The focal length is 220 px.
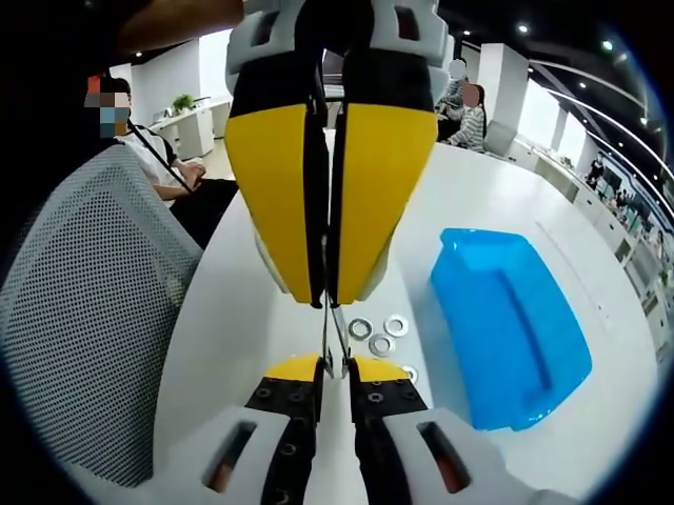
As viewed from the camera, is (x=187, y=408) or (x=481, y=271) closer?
(x=187, y=408)

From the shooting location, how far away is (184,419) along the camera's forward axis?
3.73 inches

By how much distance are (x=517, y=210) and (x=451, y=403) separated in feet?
1.366

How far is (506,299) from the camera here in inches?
7.25

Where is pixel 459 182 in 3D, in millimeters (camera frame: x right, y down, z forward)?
(250, -154, 392)

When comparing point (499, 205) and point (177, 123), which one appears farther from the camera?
point (177, 123)

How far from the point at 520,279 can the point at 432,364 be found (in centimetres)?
14.6

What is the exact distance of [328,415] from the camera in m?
0.116

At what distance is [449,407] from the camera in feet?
0.383

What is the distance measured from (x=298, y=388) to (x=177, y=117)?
3.562 metres

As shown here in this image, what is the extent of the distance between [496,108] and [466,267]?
4.277m

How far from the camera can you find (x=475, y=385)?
0.114 metres

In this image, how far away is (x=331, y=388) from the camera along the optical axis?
0.424 feet

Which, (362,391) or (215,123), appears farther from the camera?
(215,123)

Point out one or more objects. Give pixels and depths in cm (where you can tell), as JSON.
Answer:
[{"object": "table", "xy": [243, 315], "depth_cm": 16.4}, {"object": "blue container", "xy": [506, 326], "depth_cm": 16.1}, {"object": "tweezers", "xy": [342, 332]}]

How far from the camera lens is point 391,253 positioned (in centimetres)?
22.7

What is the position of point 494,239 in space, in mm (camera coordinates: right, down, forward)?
(156, -18, 183)

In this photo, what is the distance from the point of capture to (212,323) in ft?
0.508
